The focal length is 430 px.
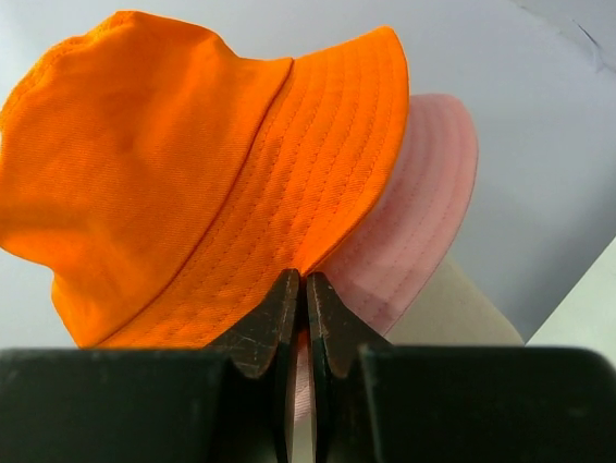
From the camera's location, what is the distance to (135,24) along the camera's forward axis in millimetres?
176

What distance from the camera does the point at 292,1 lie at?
495 mm

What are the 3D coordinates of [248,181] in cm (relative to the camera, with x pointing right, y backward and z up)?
(-2.4, -17.0, 2.0)

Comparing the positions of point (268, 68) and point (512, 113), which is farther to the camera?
point (512, 113)

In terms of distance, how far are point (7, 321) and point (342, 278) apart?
0.62m

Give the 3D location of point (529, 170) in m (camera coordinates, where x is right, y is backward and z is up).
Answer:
(0.280, -0.539, 0.077)

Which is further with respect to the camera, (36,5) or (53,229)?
(36,5)

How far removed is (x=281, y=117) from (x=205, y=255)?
0.07m

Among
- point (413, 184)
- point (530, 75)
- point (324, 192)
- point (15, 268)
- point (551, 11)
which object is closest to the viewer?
point (324, 192)

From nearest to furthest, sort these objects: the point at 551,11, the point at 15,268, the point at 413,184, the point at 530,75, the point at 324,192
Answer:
the point at 324,192
the point at 413,184
the point at 551,11
the point at 530,75
the point at 15,268

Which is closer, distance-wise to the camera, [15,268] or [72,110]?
[72,110]

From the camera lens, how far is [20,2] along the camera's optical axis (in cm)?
49.8

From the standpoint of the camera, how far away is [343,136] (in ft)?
0.55

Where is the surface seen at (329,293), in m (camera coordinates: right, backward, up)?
(0.006, -0.117, -0.017)

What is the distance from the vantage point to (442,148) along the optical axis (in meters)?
0.20

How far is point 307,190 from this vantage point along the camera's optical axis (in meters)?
0.16

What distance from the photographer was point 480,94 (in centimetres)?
51.6

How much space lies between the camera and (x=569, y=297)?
20.74 inches

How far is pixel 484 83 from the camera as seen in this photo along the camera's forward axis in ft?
1.68

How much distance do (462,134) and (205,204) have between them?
12.2 centimetres

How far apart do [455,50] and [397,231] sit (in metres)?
0.42

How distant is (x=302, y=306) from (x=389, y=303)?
0.147ft

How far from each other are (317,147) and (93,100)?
9.2 centimetres
